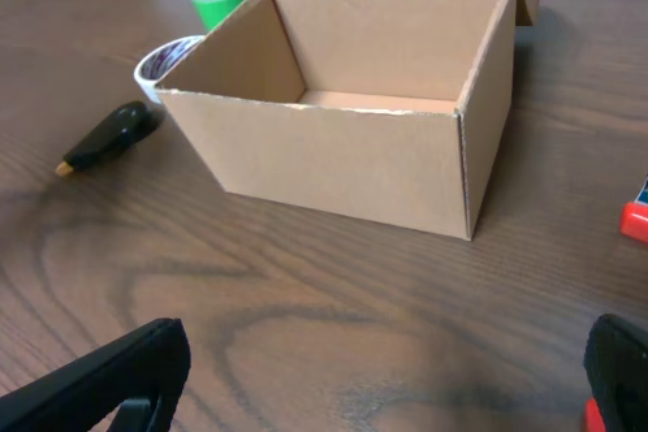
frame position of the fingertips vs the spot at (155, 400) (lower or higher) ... higher
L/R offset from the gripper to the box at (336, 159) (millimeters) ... left 27
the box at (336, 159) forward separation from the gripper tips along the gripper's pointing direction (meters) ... 0.15
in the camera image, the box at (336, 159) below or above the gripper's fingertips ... above
